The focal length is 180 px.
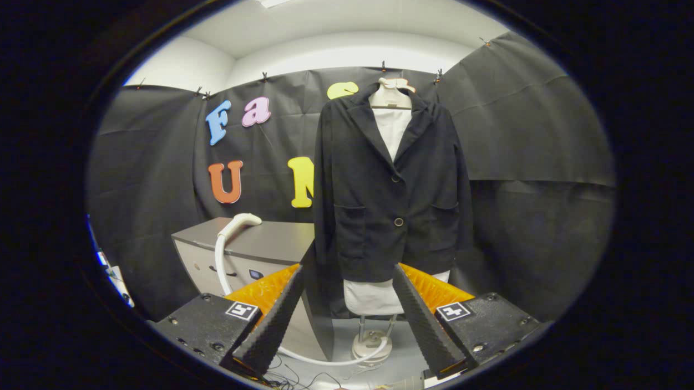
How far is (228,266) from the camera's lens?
36.7 centimetres

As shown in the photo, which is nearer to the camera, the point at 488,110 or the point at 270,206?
the point at 488,110

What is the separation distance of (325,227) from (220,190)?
0.89m

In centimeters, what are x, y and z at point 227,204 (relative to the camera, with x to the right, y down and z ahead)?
(-75.6, 5.9, 94.5)

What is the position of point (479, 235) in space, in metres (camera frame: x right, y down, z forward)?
(0.624, 0.216, 0.650)

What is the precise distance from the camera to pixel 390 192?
42.8cm

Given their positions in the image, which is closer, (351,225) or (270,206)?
(351,225)

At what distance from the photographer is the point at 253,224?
614 millimetres

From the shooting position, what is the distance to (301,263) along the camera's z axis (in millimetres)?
366

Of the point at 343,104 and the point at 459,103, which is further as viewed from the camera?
the point at 459,103

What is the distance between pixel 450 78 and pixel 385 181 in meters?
0.91

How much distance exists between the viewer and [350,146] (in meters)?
0.44

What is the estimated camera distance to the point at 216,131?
88.6cm

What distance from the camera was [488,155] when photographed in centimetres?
54.5

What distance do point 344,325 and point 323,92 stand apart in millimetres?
1582

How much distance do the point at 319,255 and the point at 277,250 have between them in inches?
5.02

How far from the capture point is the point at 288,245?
45.1 cm
